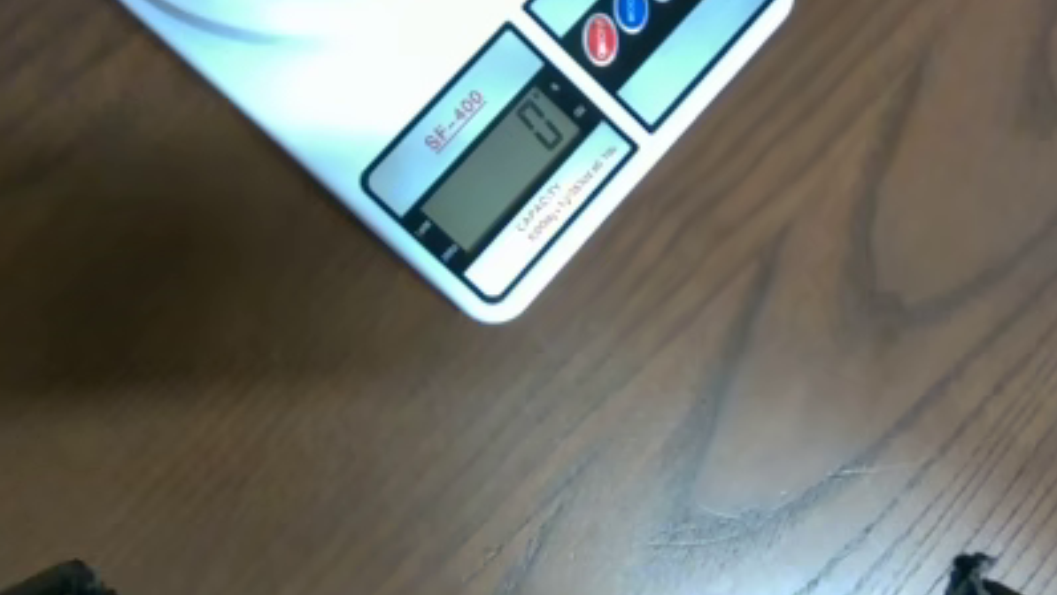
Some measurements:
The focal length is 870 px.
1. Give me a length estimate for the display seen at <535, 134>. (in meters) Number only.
0.052
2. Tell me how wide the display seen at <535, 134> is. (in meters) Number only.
0.020
